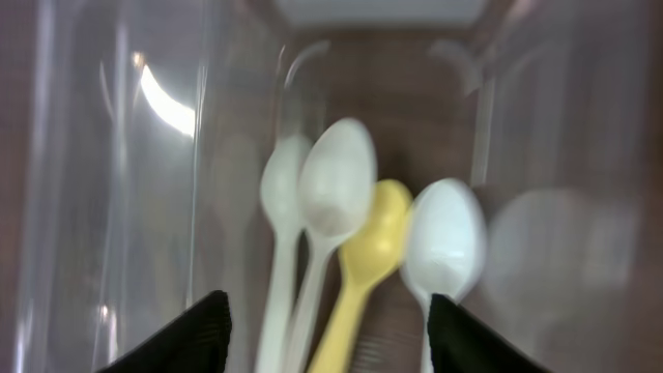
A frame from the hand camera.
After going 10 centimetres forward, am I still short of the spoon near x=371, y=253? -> no
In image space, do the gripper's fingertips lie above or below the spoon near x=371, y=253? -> below
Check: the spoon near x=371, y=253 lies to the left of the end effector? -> no
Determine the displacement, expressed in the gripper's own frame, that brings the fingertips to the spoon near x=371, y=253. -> right: 2.0 centimetres / down: 2.6 centimetres / forward: 6.2 centimetres
